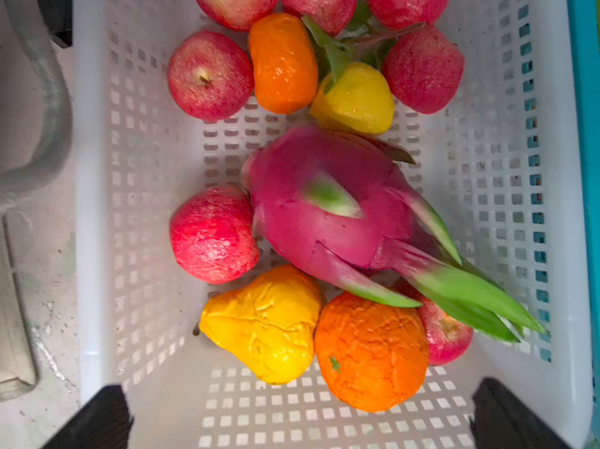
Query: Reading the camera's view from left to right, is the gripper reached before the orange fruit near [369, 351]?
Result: yes
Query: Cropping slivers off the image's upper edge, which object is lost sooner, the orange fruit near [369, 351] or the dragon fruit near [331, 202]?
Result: the dragon fruit
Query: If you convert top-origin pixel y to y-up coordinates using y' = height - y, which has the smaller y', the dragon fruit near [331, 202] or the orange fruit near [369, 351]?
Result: the orange fruit
